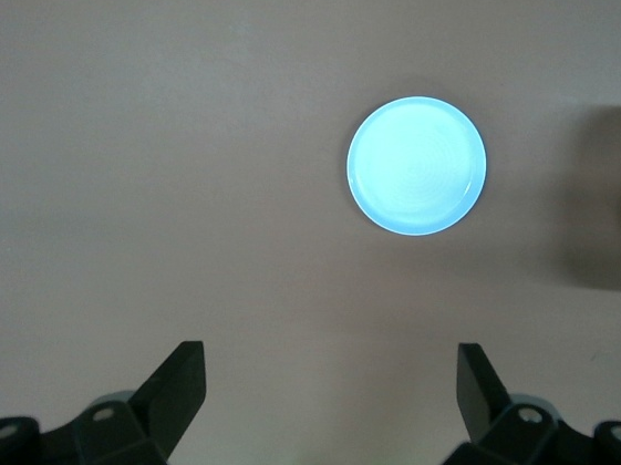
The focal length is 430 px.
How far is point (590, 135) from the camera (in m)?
0.580
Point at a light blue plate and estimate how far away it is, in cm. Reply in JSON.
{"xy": [416, 161], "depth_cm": 58.9}
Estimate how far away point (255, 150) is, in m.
0.596
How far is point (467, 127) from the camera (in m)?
0.569
